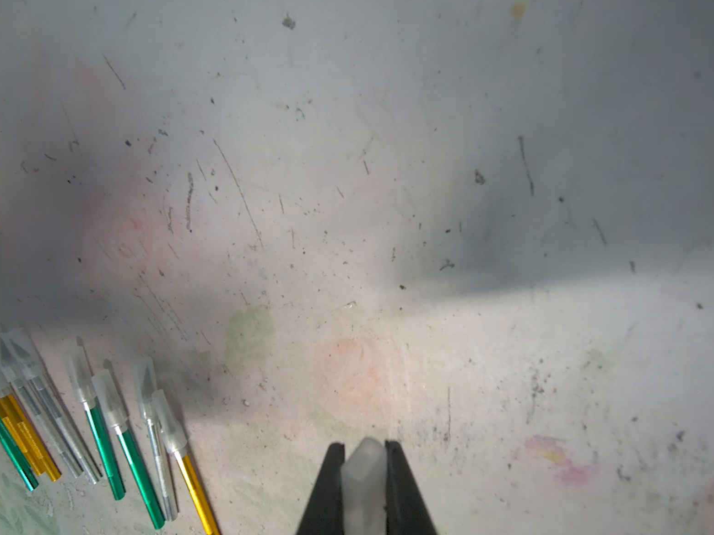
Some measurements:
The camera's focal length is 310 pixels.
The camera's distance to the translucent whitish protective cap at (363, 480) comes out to 75 millimetres.
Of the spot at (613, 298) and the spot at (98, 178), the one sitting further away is the spot at (98, 178).
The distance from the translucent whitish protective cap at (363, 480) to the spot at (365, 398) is 82 millimetres.
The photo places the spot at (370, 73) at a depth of 118 millimetres.
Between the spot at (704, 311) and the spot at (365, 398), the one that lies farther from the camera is the spot at (365, 398).
